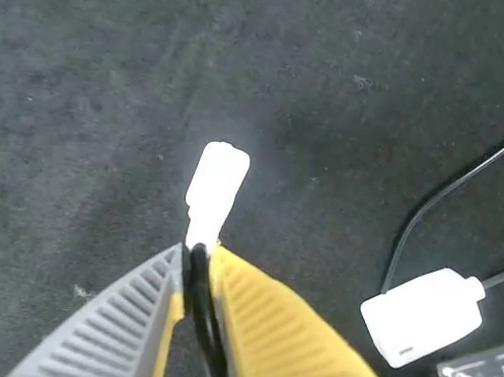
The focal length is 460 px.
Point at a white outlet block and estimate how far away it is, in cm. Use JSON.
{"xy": [422, 317], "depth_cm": 21.9}
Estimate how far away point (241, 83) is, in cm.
19.0
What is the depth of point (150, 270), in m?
0.121
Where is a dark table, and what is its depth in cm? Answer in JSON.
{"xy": [24, 72], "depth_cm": 18.5}
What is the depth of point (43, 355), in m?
0.089
